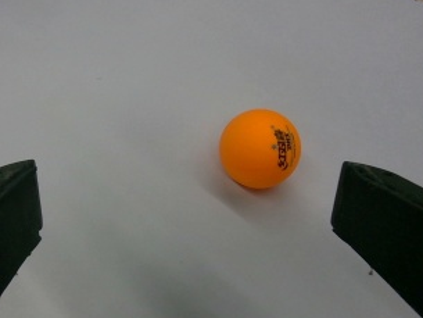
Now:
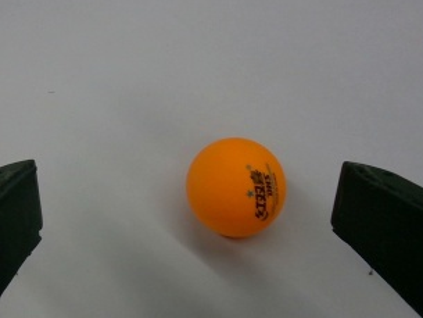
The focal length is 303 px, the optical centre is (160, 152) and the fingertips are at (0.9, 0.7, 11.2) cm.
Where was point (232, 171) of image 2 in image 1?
[258, 131]
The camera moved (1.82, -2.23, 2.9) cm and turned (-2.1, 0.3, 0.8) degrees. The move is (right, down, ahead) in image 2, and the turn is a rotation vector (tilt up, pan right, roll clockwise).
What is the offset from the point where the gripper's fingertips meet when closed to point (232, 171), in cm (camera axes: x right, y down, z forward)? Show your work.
Match in image 1: (258, 131)
Lens distortion: small
With the camera's turn undone = (258, 131) rotated by (2.1, -0.3, -0.8) degrees = (256, 118)
Disparity in y = 118 - 171 = -53 px
Pixels from centre = 118 - 152 = -34 px
Depth = (focal length * move down - pixels from centre * move ahead) / disparity = (303 * (-2.23) - (-34) * 2.9) / (-53) = (-675.69 - (-98.6)) / (-53) = -577.09 / (-53) = 10.9 cm
Right of the camera = (x - centre x) * depth / focal length = (232 - 160) * 10.9 / 303 = 2.6 cm
Down from the camera = (y - centre y) * depth / focal length = (171 - 152) * 10.9 / 303 = 0.7 cm
Offset = (right, down, depth) - fingertips = (2.6, 0.7, 10.9) - (0.9, 0.7, 11.2) = (1.7, 0.0, -0.3) cm
Is that point where the fingertips would close? yes
